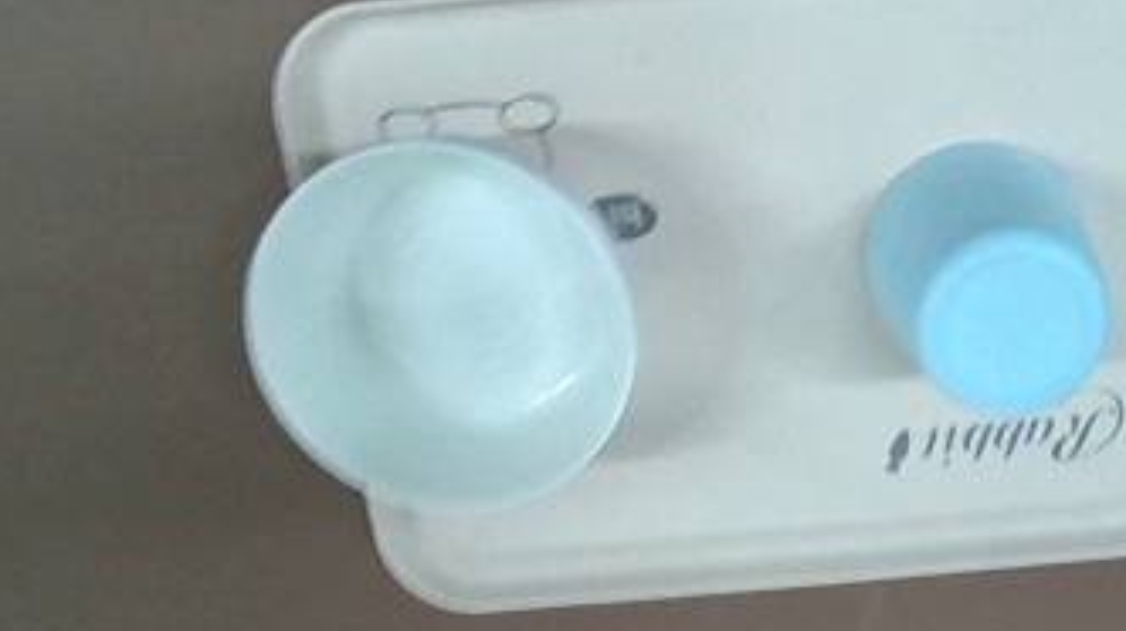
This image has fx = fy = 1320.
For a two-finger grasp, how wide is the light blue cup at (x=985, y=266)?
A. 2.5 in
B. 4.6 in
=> A
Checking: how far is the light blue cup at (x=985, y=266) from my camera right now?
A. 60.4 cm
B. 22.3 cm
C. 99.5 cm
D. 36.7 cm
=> D
